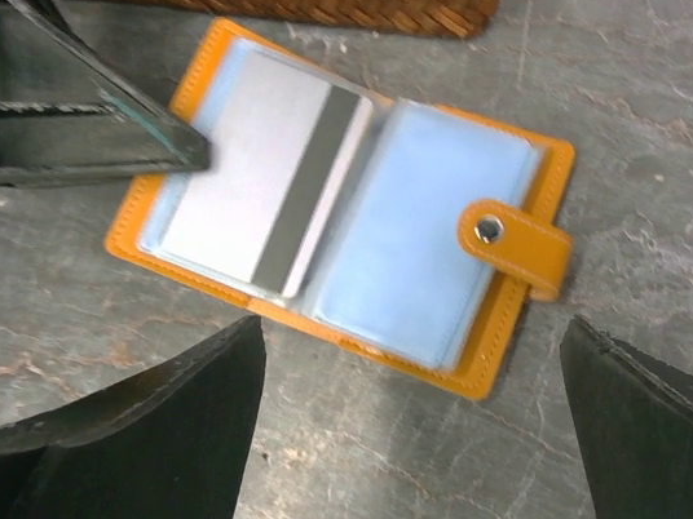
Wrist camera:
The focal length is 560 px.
Query: Distance of the grey-white credit card located at (247, 177) from the lens?
[a] 22.2 cm
[b] 10.4 cm
Result: a
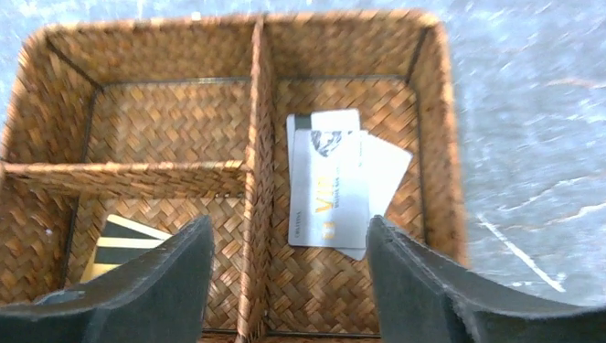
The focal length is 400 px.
Query: Distance of pixel (430, 23) from the lens?
[a] 23.1 cm
[b] 11.9 cm
[c] 6.1 cm
Result: a
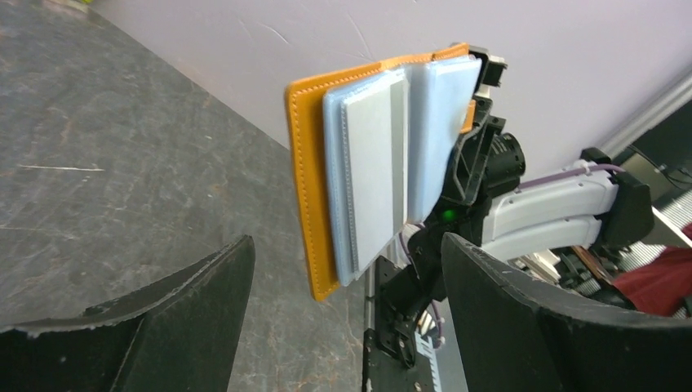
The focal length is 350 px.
Query: Distance of the pale grey card located at (370, 171) from the lens?
[a] 16.5 cm
[b] 4.3 cm
[c] 8.4 cm
Result: a
